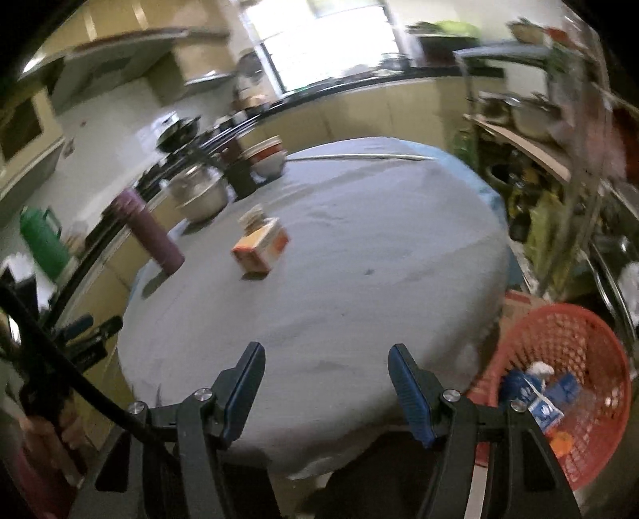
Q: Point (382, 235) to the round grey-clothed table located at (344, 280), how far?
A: 91 mm
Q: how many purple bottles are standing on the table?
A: just one
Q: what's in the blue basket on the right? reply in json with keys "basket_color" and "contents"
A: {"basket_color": "red, not blue", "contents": "what looks like crumpled wrappers and other trash"}
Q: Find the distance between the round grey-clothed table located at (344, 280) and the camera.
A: 302 mm
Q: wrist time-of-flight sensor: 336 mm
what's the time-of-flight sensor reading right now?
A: 336 mm
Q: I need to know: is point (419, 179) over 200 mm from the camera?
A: Yes
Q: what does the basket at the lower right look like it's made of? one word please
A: plastic
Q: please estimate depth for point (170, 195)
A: 575 mm
